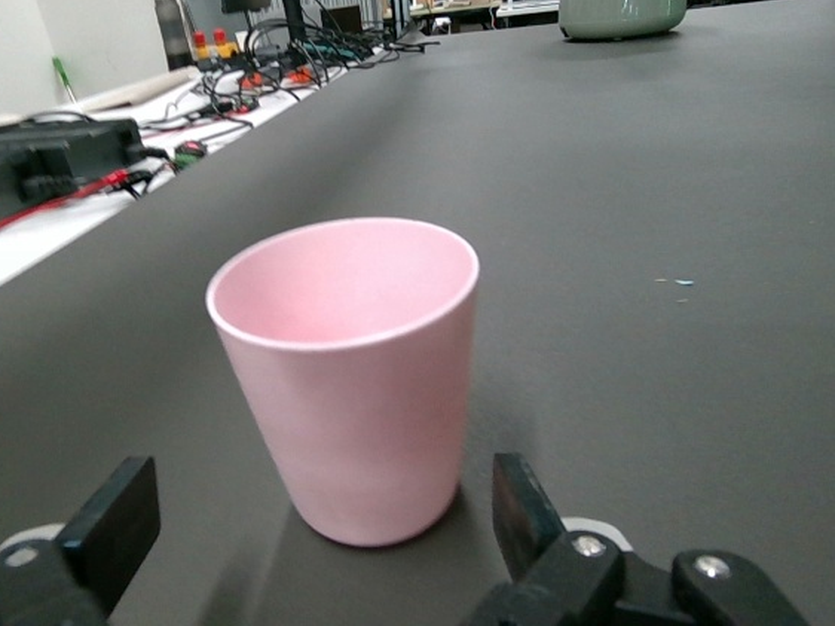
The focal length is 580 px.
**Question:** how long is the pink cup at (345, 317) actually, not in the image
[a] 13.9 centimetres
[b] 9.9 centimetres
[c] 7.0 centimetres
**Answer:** b

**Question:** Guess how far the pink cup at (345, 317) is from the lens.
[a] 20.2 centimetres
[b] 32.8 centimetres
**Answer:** a

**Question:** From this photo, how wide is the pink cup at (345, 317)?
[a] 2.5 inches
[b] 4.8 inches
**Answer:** a

